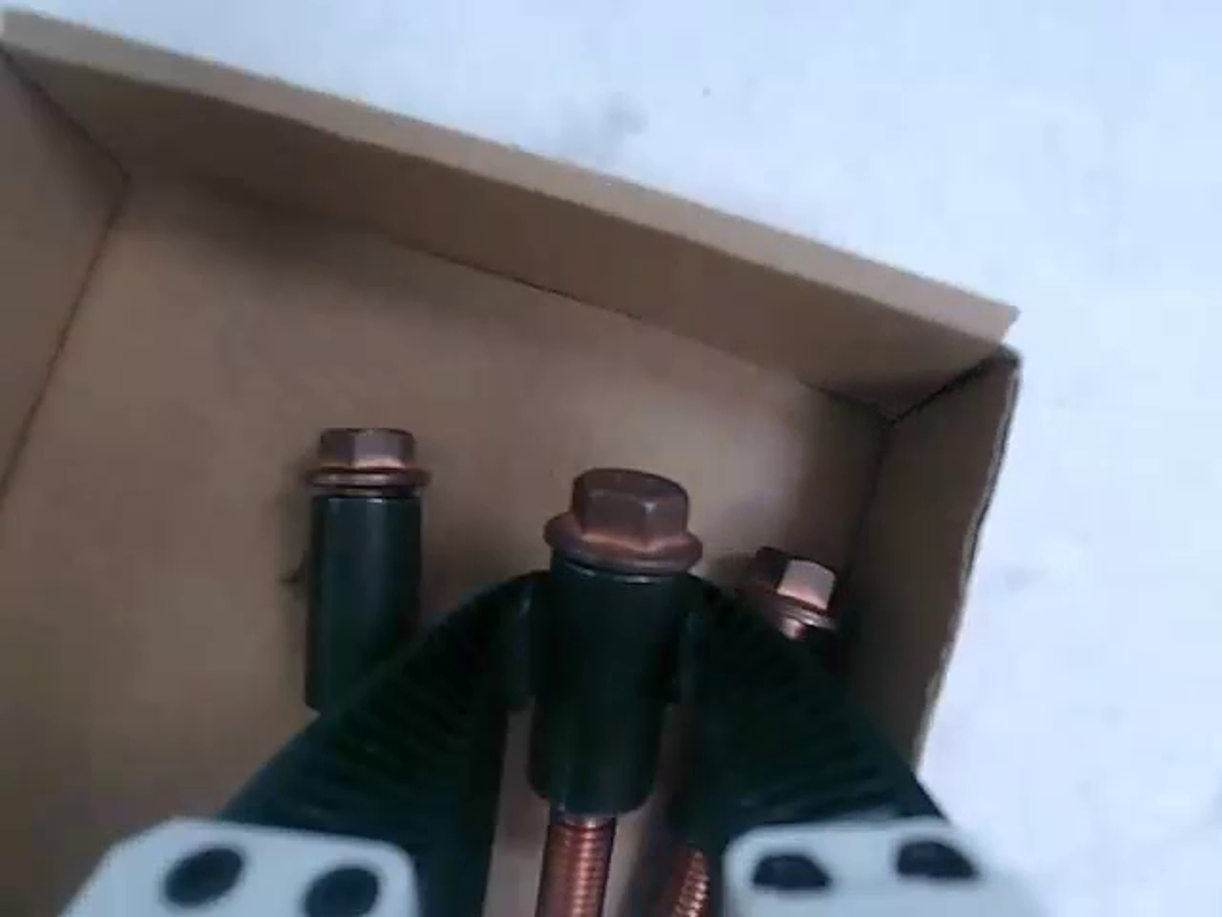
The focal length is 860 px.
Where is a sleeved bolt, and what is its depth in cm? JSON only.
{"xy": [625, 528], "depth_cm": 11.4}
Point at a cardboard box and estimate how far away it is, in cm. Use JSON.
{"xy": [573, 211], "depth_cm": 12.3}
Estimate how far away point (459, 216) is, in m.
0.139
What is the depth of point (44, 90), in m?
0.133
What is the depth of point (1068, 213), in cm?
16.8
